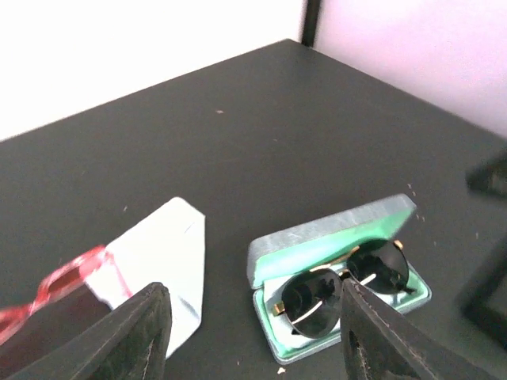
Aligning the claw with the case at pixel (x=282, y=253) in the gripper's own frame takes 20 millimetres right and 81 millimetres down.
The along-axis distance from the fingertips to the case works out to 132 millimetres.
